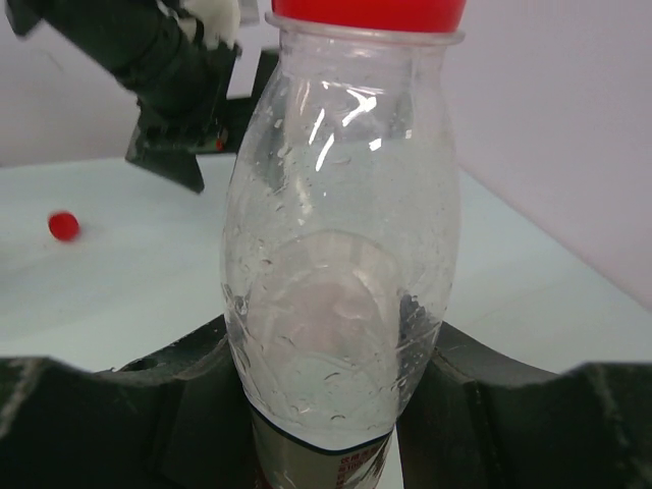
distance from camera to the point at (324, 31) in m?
0.064 metres
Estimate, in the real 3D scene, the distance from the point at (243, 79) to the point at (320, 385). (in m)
0.638 metres
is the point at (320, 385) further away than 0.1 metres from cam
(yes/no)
no
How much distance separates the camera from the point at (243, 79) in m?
0.628 metres
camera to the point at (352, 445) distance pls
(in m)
0.081 metres
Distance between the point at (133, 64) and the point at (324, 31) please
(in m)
0.241 metres
